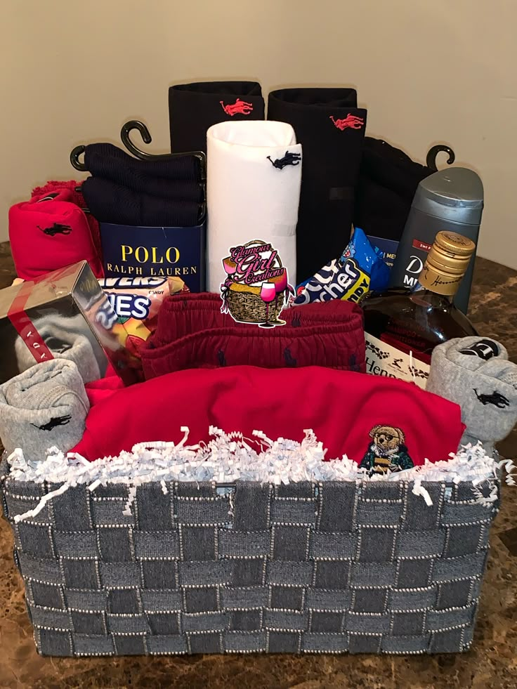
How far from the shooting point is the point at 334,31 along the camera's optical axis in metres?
1.49

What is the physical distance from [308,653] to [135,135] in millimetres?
1467

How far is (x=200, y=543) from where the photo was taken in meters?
0.52

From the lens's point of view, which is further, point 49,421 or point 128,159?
point 128,159

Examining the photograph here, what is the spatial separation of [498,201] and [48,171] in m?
1.13

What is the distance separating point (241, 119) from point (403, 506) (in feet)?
1.66

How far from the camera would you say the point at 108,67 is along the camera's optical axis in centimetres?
162

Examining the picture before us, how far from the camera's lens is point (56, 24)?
1536 millimetres

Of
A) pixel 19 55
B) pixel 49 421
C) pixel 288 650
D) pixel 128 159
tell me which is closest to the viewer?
pixel 49 421

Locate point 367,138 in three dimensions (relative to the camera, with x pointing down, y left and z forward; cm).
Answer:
(-30, -16, 91)

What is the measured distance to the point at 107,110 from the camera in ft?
5.48

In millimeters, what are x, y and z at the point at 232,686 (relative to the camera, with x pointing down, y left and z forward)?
(275, 21, 512)

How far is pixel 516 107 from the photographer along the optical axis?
1.36 meters

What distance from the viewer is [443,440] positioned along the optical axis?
503 mm

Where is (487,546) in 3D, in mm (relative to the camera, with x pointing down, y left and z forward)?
(168, -191, 531)

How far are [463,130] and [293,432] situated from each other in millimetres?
1157

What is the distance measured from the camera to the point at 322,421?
1.69 ft

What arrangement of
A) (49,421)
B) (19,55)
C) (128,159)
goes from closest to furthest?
(49,421) → (128,159) → (19,55)

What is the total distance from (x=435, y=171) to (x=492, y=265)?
1.07 feet

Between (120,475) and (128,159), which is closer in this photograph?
(120,475)

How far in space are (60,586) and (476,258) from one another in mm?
868

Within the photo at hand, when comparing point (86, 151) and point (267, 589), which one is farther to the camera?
point (86, 151)

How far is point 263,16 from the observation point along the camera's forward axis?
1533mm
